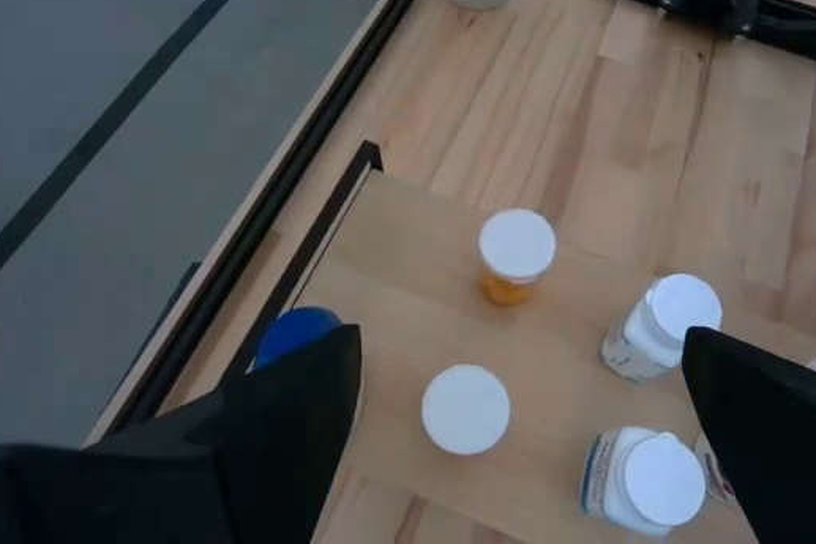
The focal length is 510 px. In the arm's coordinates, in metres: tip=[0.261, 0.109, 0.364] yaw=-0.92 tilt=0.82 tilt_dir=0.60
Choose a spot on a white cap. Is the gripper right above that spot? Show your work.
White cap: at (467, 402)
Going straight down, the gripper lands at: (486, 466)
Gap right in the image ~ -0.013 m
Gap up in the image ~ 0.024 m
Image right, in the arm's axes = (cos(yaw), sin(yaw)) = (cos(-0.92), sin(-0.92)) = (0.606, -0.796)
Image up, in the arm's axes = (-sin(yaw), cos(yaw)) = (0.796, 0.606)
Move = gap right * image right + gap up * image up = -0.013 * (0.606, -0.796) + 0.024 * (0.796, 0.606) = (0.011, 0.025) m
New position = tip + move = (0.261, 0.109) + (0.011, 0.025) = (0.272, 0.134) m
Distance to move = sqrt(0.011**2 + 0.025**2) = 0.027 m
Lined up (within 0.02 m)? 0.027 >= 0.02, so no
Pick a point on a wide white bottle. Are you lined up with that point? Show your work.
Wide white bottle: at (677, 306)
Going straight down, the gripper lands at: (486, 466)
Gap right in the image ~ 0.101 m
Gap up in the image ~ 0.075 m
Image right, in the arm's axes = (cos(yaw), sin(yaw)) = (cos(-0.92), sin(-0.92)) = (0.606, -0.796)
Image up, in the arm's axes = (-sin(yaw), cos(yaw)) = (0.796, 0.606)
Move = gap right * image right + gap up * image up = 0.101 * (0.606, -0.796) + 0.075 * (0.796, 0.606) = (0.121, -0.035) m
New position = tip + move = (0.261, 0.109) + (0.121, -0.035) = (0.382, 0.074) m
Distance to move = sqrt(0.121**2 + (-0.035)**2) = 0.126 m
Lined up (within 0.02 m)? 0.126 >= 0.02, so no
